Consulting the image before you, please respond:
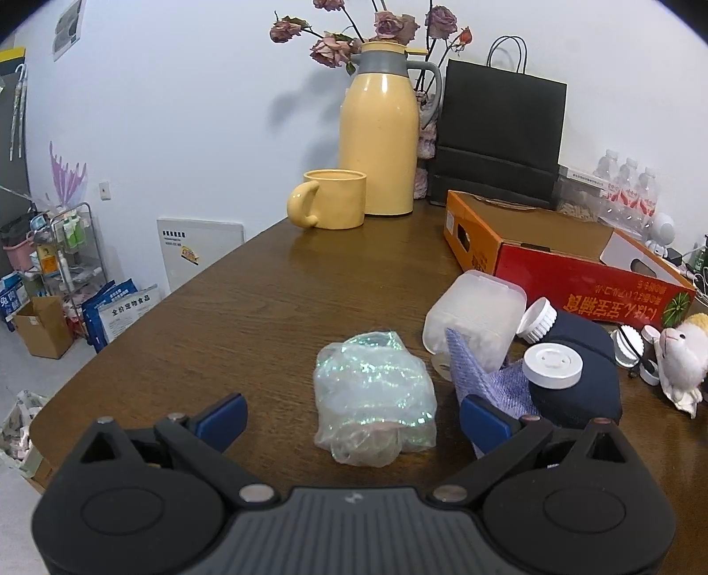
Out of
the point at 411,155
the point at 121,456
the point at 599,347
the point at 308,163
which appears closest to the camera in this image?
the point at 121,456

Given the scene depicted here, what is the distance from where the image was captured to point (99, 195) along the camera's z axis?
1.084 metres

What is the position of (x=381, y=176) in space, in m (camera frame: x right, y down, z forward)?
(0.042, -0.232, 0.496)

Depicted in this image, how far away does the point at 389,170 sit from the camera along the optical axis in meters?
0.492

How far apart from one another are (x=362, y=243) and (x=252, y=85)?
68.0cm

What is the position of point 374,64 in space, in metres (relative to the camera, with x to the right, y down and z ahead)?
(0.031, -0.412, 0.413)

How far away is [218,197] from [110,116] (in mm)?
711

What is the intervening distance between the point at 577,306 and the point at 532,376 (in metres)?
0.160

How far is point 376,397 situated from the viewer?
0.418 feet

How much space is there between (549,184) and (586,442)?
0.646 metres

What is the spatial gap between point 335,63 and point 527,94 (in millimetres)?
373

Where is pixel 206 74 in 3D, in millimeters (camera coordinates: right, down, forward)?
(-445, -737, 705)

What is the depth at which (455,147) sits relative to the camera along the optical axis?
57.5 cm

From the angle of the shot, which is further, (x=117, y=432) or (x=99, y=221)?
(x=99, y=221)

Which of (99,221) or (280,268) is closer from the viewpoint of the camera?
(280,268)

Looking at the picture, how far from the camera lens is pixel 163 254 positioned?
1114 millimetres

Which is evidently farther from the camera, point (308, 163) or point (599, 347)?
point (308, 163)

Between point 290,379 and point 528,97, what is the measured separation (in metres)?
0.659

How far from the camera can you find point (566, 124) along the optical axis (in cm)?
53.8

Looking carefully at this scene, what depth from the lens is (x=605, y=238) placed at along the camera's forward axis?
0.440 metres

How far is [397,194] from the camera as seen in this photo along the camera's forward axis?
0.519 m

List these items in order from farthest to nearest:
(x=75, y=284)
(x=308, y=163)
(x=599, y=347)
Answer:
(x=75, y=284) > (x=308, y=163) > (x=599, y=347)

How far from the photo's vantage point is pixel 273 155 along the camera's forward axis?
2.637 feet
